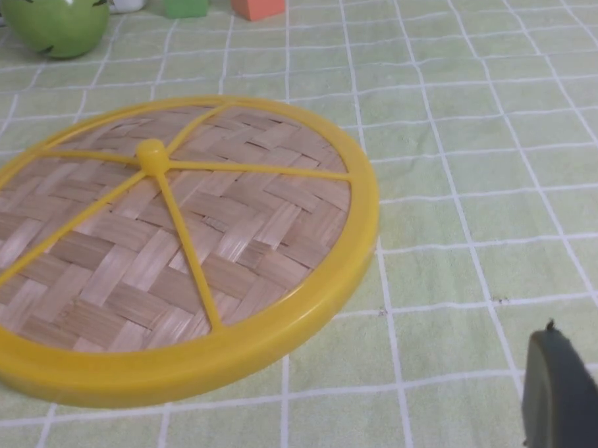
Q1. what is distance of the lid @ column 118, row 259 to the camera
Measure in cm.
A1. 28.2 cm

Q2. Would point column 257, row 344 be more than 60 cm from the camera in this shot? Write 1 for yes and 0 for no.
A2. 0

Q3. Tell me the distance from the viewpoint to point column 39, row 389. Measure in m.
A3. 0.258 m

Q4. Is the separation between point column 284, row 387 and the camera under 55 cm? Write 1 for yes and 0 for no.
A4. 1

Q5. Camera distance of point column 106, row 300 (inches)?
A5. 10.6 in

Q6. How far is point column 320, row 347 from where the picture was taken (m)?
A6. 0.270 m

